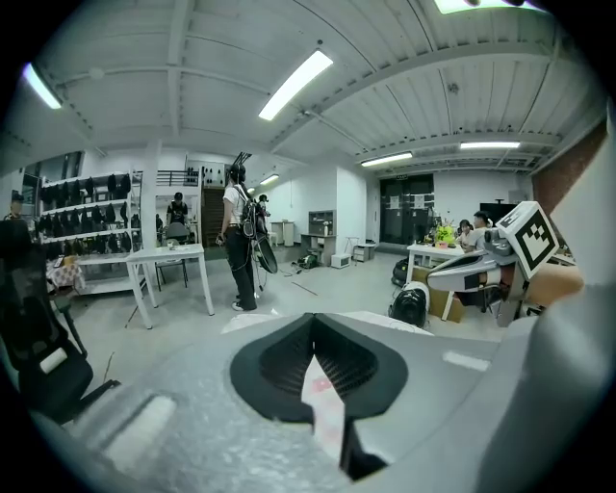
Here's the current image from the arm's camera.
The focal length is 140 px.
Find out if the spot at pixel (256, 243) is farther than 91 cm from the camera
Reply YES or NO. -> YES
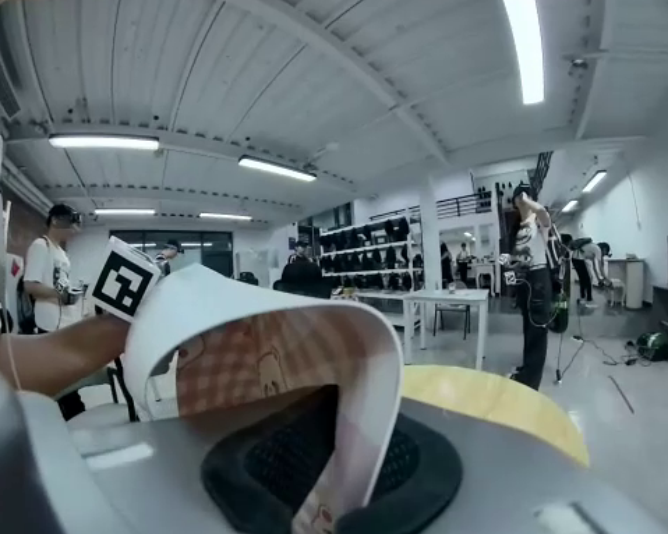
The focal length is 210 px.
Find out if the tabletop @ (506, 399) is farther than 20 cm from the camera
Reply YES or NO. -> YES
